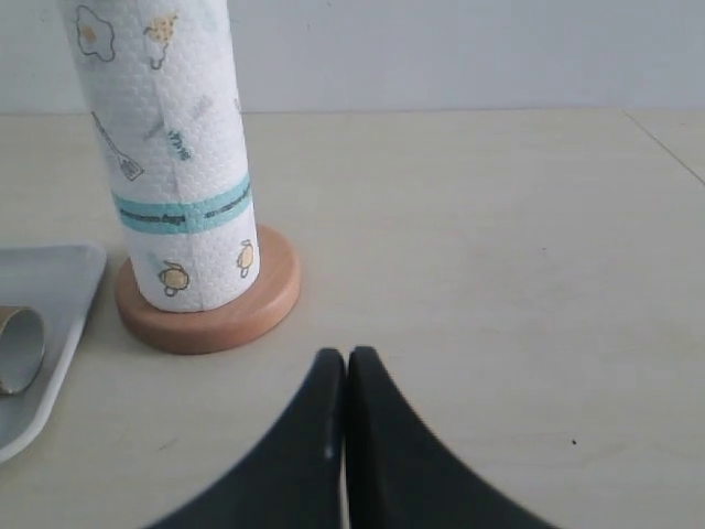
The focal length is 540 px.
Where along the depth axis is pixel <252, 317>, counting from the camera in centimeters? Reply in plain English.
It's 34.9 cm away.
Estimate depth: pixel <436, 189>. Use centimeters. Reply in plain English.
Estimated at 51.6 cm.
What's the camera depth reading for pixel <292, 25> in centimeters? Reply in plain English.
Pixel <292, 25> sits about 60.1 cm away.
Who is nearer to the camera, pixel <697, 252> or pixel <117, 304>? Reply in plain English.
It's pixel <117, 304>.
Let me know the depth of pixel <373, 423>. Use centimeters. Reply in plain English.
Depth: 8.5 cm.
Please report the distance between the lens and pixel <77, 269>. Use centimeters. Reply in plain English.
Roughly 41.4 cm.
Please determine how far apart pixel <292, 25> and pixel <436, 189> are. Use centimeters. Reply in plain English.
~25.2 cm
